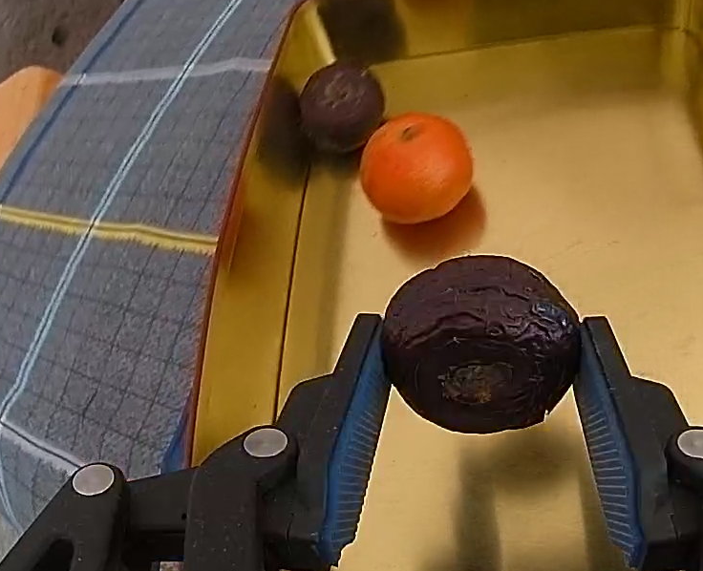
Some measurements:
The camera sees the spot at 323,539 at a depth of 0.07 meters.
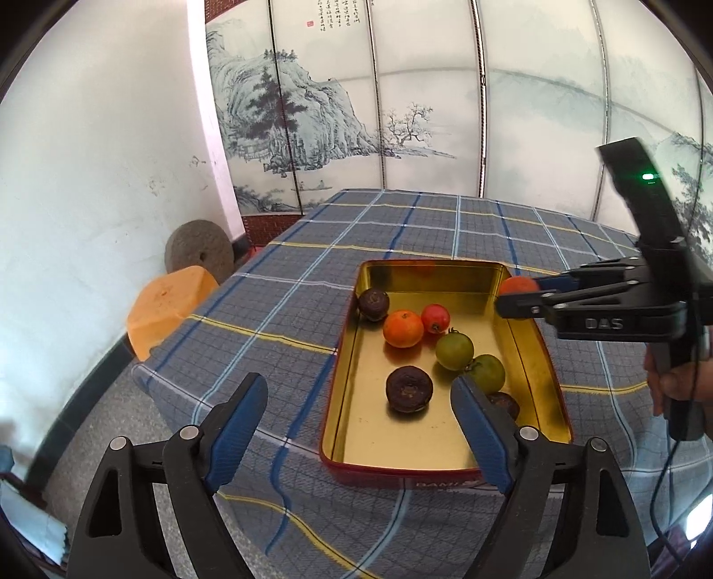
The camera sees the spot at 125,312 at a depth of 1.08 meters.
